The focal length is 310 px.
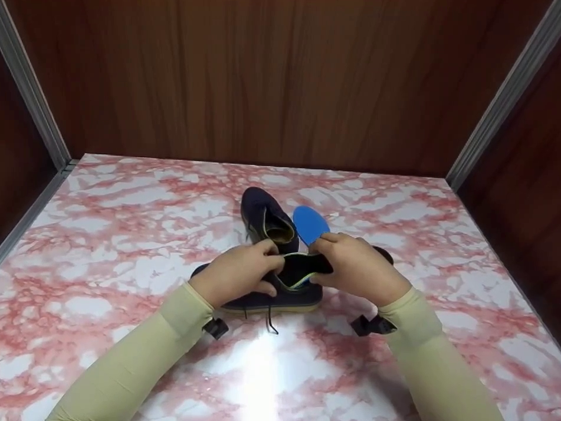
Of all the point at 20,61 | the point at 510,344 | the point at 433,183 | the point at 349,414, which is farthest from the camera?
the point at 433,183

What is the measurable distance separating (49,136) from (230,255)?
2.251 ft

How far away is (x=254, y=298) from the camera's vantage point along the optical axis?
0.582 metres

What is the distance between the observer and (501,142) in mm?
871

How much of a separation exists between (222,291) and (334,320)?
0.822 ft

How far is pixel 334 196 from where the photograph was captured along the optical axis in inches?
34.64

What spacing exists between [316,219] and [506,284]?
1.449 feet

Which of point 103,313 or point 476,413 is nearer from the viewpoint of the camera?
point 476,413

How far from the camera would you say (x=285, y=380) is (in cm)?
51.5

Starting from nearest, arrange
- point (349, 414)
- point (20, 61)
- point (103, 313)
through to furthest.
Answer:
point (349, 414), point (103, 313), point (20, 61)

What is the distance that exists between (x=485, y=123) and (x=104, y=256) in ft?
3.353

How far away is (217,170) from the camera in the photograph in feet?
2.971

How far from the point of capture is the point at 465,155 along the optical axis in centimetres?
95.3

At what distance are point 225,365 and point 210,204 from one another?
40.1cm

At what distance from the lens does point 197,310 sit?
0.444 m

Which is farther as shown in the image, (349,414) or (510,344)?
(510,344)

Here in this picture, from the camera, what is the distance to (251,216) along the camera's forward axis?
712mm

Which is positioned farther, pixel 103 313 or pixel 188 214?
pixel 188 214

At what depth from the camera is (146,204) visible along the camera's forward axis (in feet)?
2.522

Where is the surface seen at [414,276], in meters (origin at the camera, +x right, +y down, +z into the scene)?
(0.299, 0.147, 0.713)

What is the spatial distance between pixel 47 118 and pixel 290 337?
0.821 metres

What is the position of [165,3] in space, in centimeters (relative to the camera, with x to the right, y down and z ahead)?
(-24.7, -44.3, 65.4)

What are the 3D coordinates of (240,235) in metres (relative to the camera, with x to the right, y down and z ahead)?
(-0.096, 0.059, 0.735)
